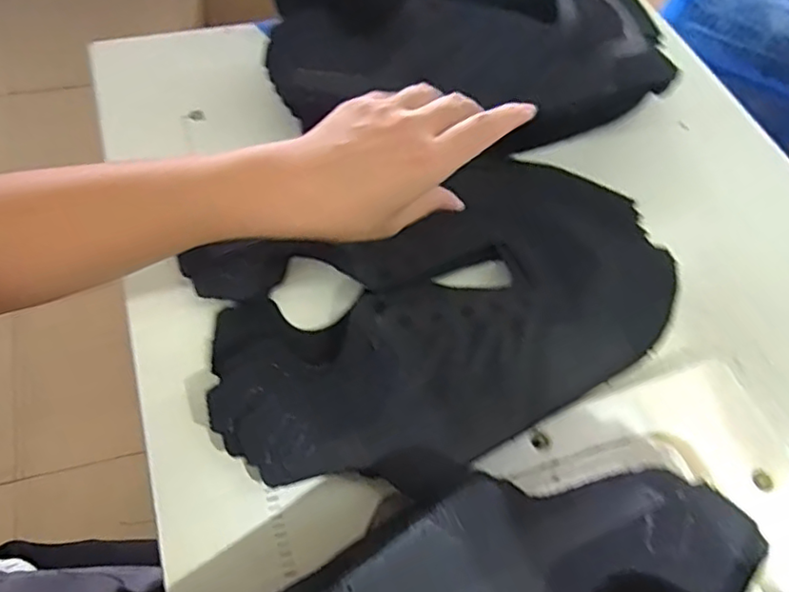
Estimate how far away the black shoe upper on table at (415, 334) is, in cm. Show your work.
Edge pixels: (209, 406), (674, 259)
Physical size ≈ 31.4 cm
Size in the image = √((674 - 209)² + (406 - 259)²) = 488 px
Focal length ≈ 620 px
Depth = focal length × physical size / size in the image = 620 × 31.4 / 488 = 39.9 cm
